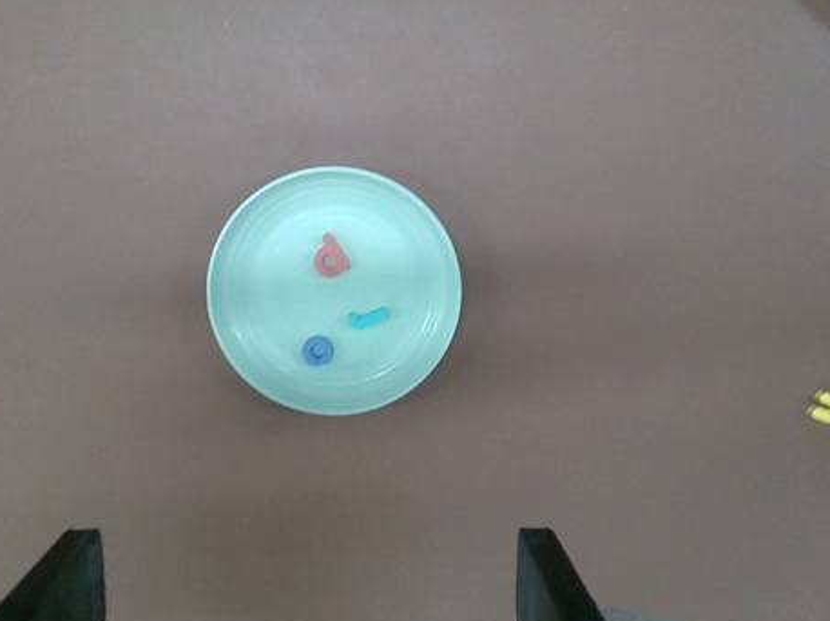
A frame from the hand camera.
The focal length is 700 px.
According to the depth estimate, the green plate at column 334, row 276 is 56.3 cm from the camera.
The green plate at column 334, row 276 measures 19.5 cm across.
